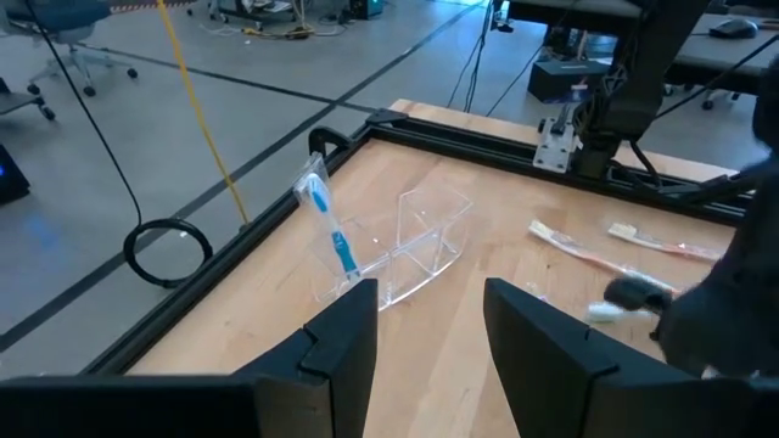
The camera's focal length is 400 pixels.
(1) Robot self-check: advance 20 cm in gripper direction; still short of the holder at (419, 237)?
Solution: yep
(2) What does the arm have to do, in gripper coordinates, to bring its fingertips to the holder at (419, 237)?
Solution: 2.2 cm to the right; 13.4 cm down; 37.0 cm forward
